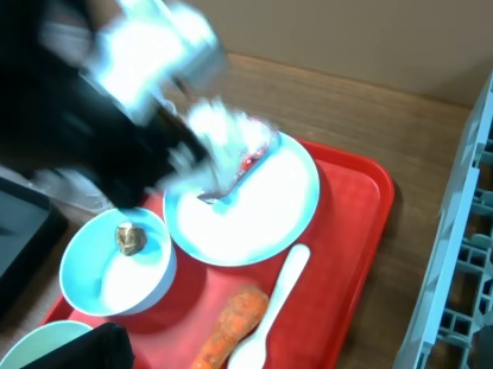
Moving sideways at a steady speed, the red tray located at (x=168, y=331) would exit the picture quickest by heading which way, left or right? left
Sideways bump of the carrot located at (x=245, y=309) with the gripper: leading edge is right or left, camera view? left
Measured horizontally, which side edge of the photo is a longer distance from the red tray located at (x=168, y=331): right or left? right
